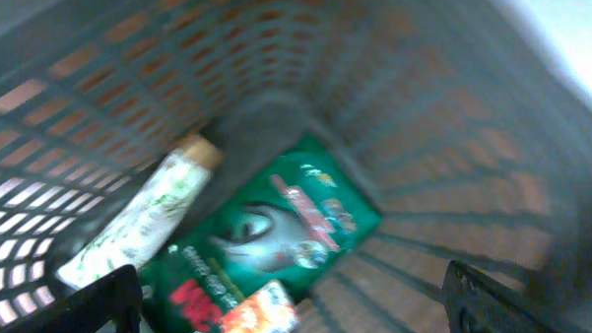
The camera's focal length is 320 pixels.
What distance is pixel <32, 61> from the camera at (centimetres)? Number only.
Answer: 16.9
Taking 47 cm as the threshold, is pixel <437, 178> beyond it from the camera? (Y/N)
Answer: N
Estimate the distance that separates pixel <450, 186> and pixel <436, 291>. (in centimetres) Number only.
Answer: 8.8
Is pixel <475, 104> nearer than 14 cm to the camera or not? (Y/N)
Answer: N
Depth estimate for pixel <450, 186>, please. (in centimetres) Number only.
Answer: 26.7
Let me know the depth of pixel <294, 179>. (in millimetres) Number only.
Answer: 381
